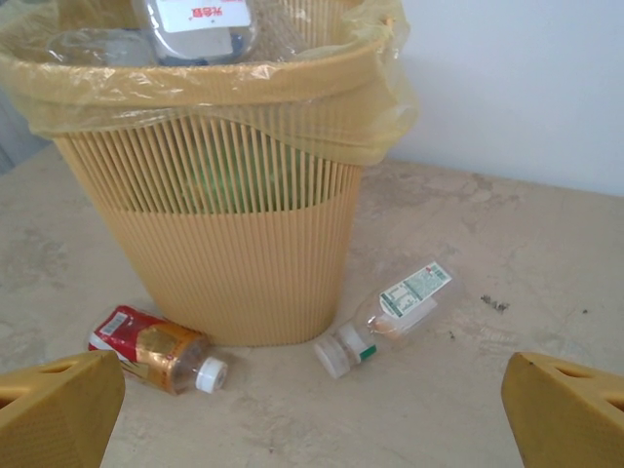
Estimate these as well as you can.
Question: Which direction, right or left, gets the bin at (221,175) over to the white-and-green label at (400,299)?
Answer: right

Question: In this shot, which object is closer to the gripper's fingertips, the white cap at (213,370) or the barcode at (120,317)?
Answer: the white cap

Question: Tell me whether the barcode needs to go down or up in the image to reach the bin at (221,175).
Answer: up

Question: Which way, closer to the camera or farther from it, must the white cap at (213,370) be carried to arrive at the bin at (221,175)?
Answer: closer

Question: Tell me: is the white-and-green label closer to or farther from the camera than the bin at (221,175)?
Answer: farther

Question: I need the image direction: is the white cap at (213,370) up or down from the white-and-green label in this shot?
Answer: down

